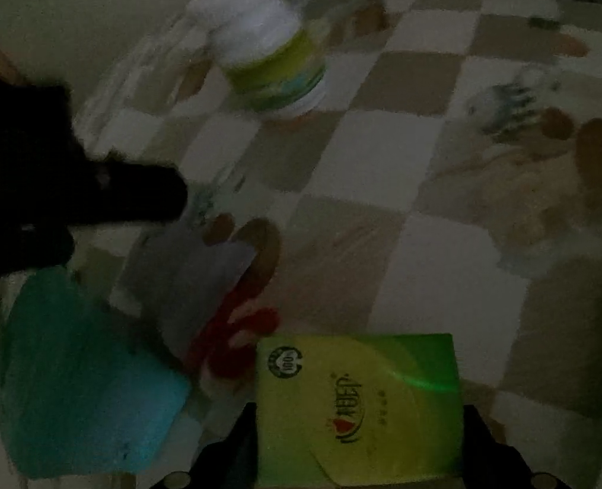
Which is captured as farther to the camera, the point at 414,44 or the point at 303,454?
the point at 414,44

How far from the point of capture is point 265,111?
0.790 feet

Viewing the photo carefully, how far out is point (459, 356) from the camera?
134 millimetres

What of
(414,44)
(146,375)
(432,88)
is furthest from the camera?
(414,44)

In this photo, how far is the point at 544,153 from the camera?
15.7 cm

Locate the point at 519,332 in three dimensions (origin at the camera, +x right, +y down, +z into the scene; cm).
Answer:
(8.9, 3.3, 12.7)

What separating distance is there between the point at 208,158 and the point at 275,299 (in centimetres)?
13.7

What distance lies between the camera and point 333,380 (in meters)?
0.102

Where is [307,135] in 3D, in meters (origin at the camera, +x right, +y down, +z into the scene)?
(0.003, -0.071, 0.231)

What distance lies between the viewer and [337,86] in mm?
245

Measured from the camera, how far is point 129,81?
0.479 metres

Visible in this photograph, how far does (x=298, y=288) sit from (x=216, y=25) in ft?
0.516

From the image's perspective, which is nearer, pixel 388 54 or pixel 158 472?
pixel 158 472

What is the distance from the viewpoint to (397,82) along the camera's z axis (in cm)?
22.3

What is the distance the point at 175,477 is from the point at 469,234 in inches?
5.91

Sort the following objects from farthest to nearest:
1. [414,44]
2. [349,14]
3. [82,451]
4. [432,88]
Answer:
[349,14] > [414,44] > [432,88] > [82,451]

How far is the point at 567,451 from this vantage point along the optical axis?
0.314 feet

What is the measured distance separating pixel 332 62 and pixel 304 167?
0.111m

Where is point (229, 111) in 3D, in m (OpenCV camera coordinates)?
(-0.060, -0.110, 0.286)

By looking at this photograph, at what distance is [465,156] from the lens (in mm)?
176

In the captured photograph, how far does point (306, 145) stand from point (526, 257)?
0.476 feet

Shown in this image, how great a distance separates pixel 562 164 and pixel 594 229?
0.041m

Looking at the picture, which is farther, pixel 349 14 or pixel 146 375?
pixel 349 14
